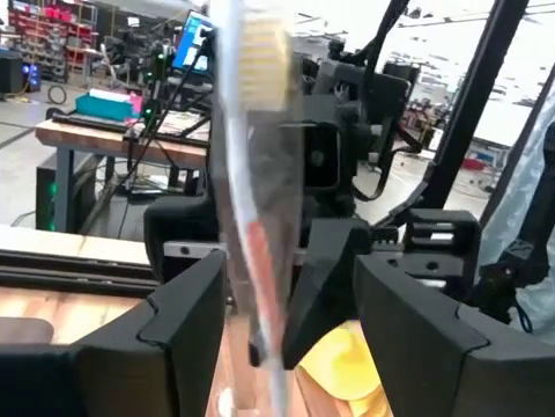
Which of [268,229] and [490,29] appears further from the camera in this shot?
[490,29]

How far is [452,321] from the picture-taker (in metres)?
0.07

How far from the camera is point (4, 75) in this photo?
4686mm

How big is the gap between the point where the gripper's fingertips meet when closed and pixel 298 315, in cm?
5.0

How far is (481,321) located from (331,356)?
50.0 centimetres

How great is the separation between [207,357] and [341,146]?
15.1 centimetres

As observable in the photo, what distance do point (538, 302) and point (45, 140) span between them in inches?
100.59

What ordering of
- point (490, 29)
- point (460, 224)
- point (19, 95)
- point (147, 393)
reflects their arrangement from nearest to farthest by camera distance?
point (147, 393) < point (460, 224) < point (490, 29) < point (19, 95)

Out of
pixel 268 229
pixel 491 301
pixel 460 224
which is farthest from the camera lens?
pixel 491 301

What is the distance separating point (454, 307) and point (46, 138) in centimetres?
166.2

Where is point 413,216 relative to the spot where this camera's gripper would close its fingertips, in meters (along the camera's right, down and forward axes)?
(0.068, -0.016, 0.094)

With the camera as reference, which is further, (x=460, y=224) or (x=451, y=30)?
(x=451, y=30)

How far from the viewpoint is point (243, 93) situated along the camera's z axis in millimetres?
99

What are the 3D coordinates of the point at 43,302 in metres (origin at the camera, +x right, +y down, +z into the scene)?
(-0.339, 0.136, 0.521)

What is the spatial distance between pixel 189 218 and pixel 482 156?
567.1 cm

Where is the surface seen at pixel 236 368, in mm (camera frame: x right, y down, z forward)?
(-56, 216, 500)

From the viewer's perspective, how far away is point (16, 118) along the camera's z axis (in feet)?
14.38

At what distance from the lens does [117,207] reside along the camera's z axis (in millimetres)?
2547

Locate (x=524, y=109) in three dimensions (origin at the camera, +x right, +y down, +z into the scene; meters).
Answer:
(2.607, -1.047, 4.069)

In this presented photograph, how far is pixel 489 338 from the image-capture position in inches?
2.45

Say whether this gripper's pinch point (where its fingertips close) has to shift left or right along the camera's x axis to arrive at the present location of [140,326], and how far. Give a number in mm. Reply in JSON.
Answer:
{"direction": "left", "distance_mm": 29}

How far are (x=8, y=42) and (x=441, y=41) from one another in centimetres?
569.4

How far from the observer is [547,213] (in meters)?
0.71

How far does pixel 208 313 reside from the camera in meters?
0.08

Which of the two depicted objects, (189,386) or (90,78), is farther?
(90,78)

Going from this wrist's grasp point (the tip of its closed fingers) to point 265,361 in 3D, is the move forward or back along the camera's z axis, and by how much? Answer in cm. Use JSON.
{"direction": "forward", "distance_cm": 3.4}

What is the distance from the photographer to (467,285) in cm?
20.0
